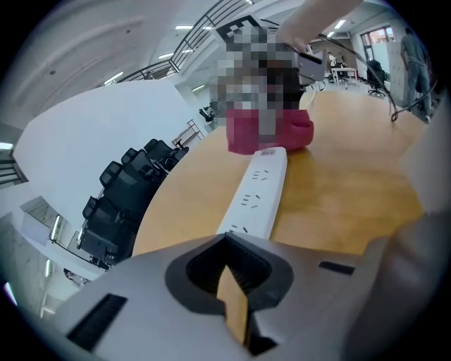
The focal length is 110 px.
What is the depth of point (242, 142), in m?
0.19
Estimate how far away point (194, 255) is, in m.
0.07
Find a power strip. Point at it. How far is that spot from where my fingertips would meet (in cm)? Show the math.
Where the fingertips would meet: at (232, 230), depth ≈ 11.0 cm
Power strip: at (251, 213), depth ≈ 13.2 cm
Forward = object depth - fingertip depth = 13.2 - 11.0 = 2.2 cm
Right of the fingertips ≈ 2.5 cm
Down from the fingertips ≈ -1.1 cm
Total distance = √(forward² + right² + down²) = √(2.2² + 2.5² + (-1.1)²) = 3.5 cm
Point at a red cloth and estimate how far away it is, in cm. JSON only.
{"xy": [293, 123], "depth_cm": 14.9}
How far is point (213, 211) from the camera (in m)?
0.19
